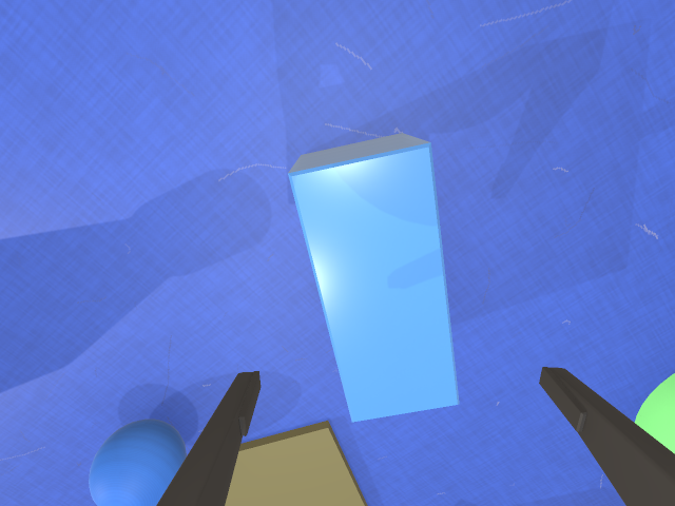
Which lies at a shorter distance from the camera: the tile at (294,471) or the ball at (136,464)? Reply in plain English.
The ball, it seems.

How far does the block at (380,272) lie from the point of view of this shot? Reply in plain English.
Close to 4.5 inches.

Range to pixel (222,112)? Reply in plain English.
Depth: 5.6 inches.

Can you tell how far pixel (81,6) is from the camera? Reply in plain English.
Around 5.0 inches.

